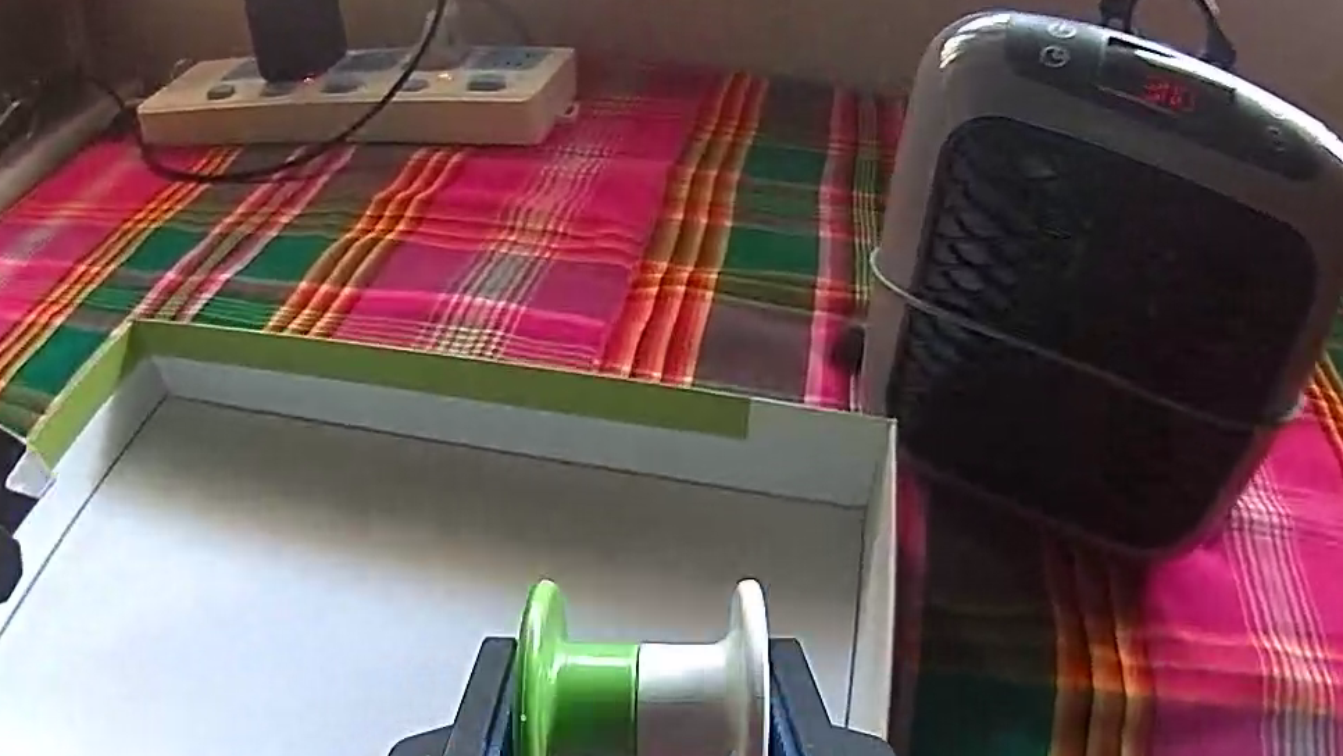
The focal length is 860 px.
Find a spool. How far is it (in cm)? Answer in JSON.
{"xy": [586, 705], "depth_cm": 10.0}
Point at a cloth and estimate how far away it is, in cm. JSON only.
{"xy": [1304, 705], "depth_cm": 17.9}
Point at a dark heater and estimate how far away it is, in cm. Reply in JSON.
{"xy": [1120, 241], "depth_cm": 16.1}
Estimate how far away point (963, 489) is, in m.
0.221
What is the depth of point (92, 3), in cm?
47.7
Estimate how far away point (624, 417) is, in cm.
22.7
